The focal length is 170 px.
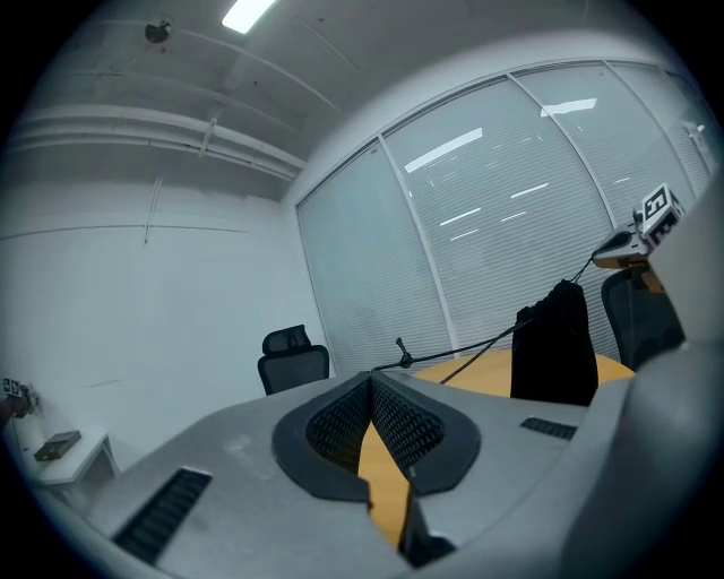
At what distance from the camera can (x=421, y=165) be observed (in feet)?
3.026

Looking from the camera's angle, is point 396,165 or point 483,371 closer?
point 483,371

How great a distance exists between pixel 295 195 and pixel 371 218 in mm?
1029

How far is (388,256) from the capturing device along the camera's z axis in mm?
1118

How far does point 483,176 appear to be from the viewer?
0.735m

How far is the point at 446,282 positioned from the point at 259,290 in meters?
1.400

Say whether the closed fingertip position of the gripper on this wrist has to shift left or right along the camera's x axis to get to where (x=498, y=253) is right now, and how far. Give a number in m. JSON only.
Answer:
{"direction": "right", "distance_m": 0.693}

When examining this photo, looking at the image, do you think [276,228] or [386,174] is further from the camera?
[276,228]

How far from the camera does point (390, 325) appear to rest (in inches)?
45.37

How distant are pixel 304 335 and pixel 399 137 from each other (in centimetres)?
152.8

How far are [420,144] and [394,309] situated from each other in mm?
1136

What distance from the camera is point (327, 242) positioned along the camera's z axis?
55.92 inches

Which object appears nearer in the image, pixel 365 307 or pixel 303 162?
pixel 365 307

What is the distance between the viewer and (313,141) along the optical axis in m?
1.414

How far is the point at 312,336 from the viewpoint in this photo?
149.5 cm

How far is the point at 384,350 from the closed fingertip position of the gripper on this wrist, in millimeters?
1163

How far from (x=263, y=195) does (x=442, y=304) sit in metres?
2.059

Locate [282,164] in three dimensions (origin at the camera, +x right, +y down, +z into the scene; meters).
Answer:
(-0.836, -1.273, 1.406)

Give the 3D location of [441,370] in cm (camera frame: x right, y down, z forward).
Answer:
(39.7, 41.7, 78.9)

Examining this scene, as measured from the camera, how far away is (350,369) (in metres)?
1.408

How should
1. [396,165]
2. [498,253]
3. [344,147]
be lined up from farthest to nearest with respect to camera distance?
1. [344,147]
2. [396,165]
3. [498,253]

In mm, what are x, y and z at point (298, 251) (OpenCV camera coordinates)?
(-672, -385, 1638)

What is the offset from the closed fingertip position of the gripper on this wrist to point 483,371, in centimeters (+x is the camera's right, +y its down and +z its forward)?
(52.0, 31.1, 51.7)

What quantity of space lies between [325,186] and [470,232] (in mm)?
1262

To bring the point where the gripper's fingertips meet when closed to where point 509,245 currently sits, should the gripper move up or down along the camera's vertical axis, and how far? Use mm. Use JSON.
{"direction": "up", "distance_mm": 281}

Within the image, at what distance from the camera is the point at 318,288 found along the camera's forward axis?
1.530m

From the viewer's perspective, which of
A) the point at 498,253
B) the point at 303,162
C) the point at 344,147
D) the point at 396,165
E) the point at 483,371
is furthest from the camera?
the point at 303,162
